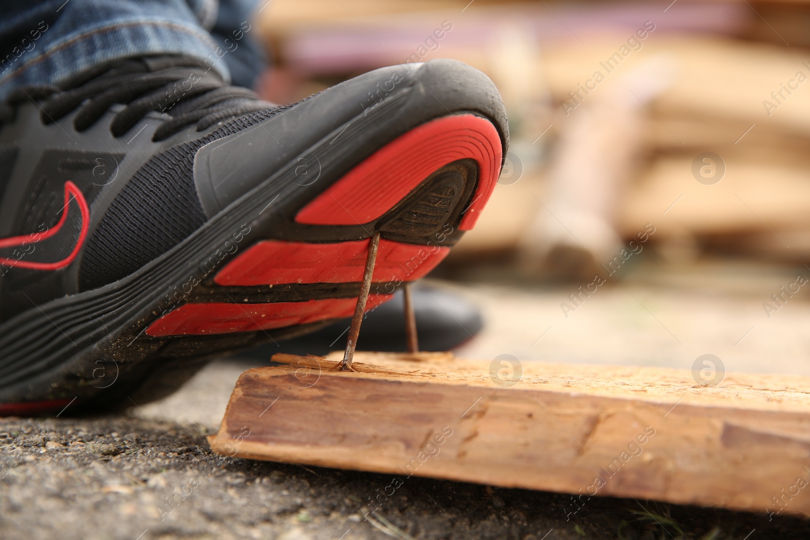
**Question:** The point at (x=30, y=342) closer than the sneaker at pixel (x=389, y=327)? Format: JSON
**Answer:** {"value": true}

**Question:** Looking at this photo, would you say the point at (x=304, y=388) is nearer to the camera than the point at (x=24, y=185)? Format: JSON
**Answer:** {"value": true}

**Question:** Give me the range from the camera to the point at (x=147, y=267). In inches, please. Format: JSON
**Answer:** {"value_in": 10.7}

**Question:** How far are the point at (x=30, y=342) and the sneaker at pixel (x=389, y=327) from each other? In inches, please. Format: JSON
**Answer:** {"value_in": 6.6}

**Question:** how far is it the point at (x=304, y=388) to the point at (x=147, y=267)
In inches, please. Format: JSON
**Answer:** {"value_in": 2.7}

